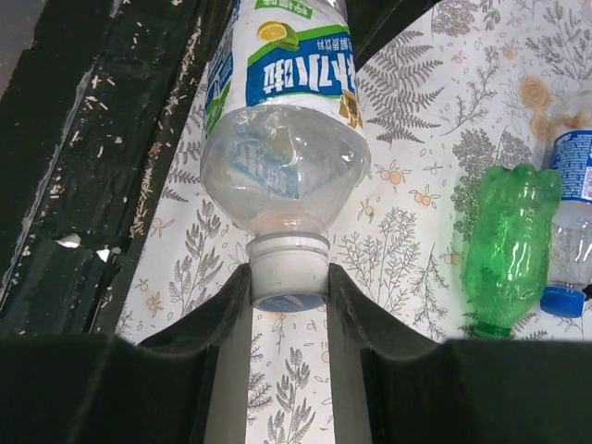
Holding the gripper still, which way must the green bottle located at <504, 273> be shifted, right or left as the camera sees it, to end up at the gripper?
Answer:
Left
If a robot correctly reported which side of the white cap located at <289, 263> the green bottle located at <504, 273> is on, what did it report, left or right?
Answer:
Right
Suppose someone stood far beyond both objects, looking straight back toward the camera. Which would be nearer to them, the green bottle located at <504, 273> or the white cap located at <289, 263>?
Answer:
The green bottle
